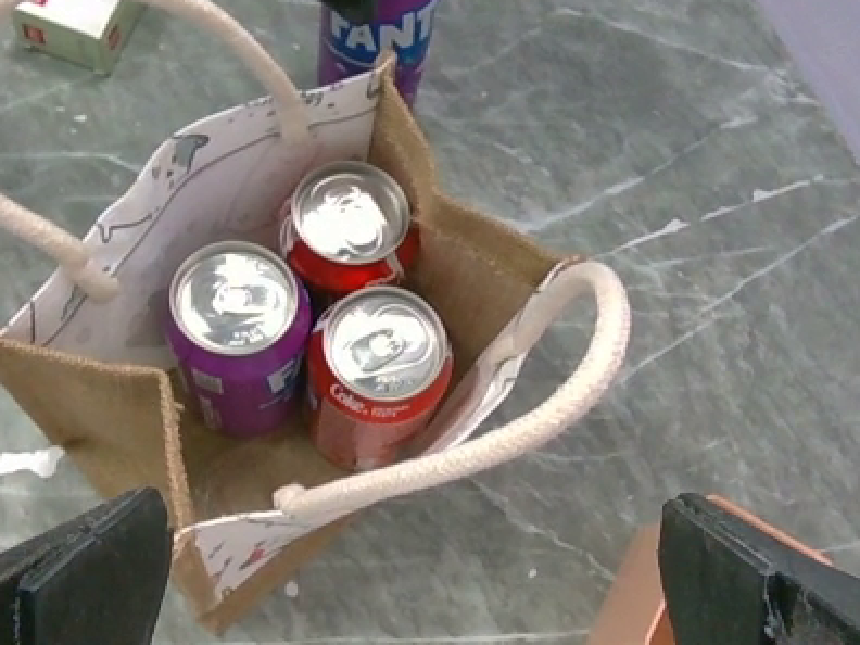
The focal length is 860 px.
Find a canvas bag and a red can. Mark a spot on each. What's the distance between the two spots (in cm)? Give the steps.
Canvas bag: at (118, 372), depth ≈ 31.3 cm
Red can: at (378, 346), depth ≈ 37.3 cm
Difference in the image plane ≈ 9.2 cm
Depth difference = 37.3 - 31.3 = 6.0 cm
Distance = √(difference in the image plane² + depth difference²) = √(9.2² + 6.0²) = 11.0 cm
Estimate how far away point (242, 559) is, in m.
0.383
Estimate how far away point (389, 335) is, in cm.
37.6
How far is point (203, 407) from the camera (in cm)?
42.0
